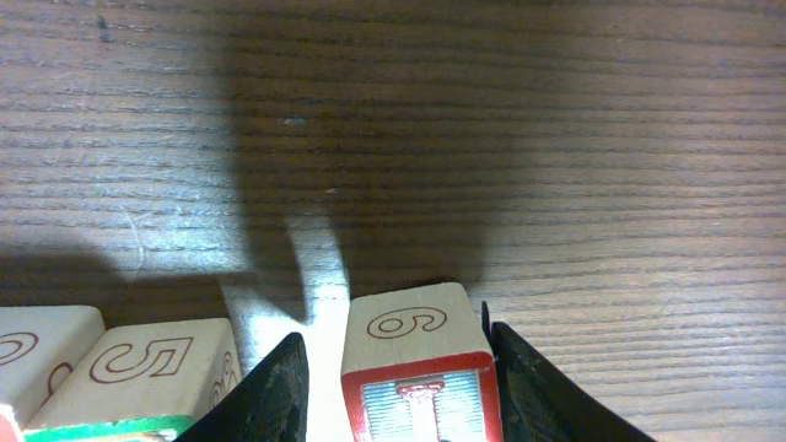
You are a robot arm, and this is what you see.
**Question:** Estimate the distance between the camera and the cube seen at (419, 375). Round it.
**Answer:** About 8 cm

